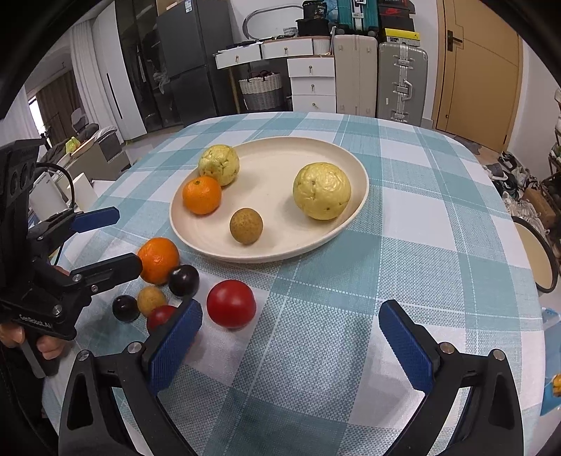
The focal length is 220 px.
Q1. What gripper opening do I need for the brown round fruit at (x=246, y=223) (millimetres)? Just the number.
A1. 28

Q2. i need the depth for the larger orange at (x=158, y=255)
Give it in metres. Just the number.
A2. 0.151

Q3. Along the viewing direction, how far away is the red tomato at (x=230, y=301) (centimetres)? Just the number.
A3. 12.4

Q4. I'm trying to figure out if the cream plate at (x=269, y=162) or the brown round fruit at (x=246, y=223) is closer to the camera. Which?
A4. brown round fruit

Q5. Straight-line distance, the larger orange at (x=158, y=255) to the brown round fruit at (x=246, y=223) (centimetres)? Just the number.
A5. 7.8

